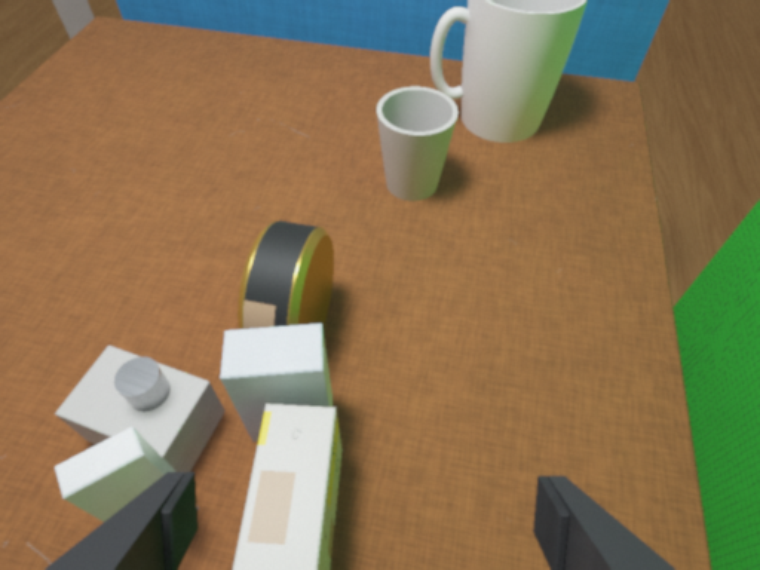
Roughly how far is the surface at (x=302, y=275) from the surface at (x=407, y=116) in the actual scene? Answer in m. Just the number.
0.201

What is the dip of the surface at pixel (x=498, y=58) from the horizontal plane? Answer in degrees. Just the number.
87

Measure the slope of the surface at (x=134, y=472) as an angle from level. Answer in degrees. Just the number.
90

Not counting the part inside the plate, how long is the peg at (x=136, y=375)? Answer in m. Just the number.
0.019

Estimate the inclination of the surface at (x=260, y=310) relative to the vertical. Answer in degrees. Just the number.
38

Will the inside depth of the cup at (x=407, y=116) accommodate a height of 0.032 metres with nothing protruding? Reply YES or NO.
YES.

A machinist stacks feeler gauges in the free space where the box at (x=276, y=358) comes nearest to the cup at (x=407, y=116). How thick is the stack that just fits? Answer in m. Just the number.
0.174

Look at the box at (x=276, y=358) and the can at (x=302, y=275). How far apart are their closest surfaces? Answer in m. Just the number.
0.007

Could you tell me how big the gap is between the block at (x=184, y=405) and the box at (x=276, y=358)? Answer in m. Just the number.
0.018

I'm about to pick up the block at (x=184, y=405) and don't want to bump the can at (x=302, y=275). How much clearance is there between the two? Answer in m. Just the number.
0.027

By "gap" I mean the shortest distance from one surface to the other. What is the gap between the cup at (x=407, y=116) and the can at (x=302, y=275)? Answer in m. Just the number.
0.097

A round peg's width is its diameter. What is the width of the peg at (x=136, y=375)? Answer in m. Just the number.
0.023

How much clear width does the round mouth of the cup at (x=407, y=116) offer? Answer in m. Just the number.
0.054

